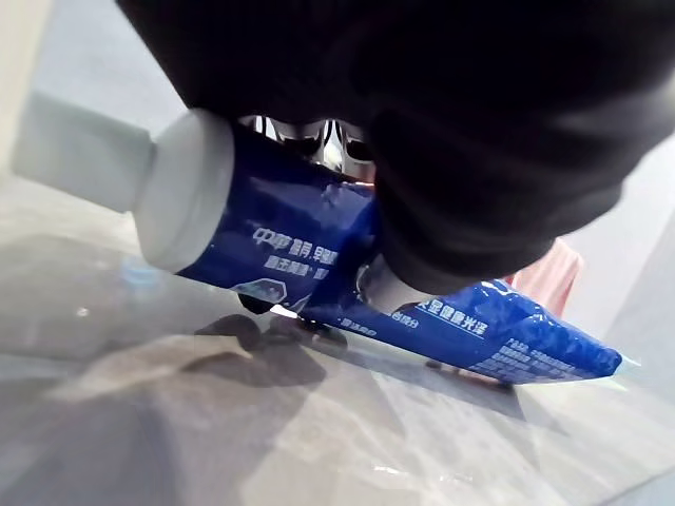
[INFO] the toothpaste tube @ column 286, row 248 observed depth (cm): 9.3
[INFO] the desk @ column 148, row 432 depth estimate (cm): 5.6
[INFO] deeper object, the point at column 645, row 133 vs the point at column 203, row 135: point at column 203, row 135
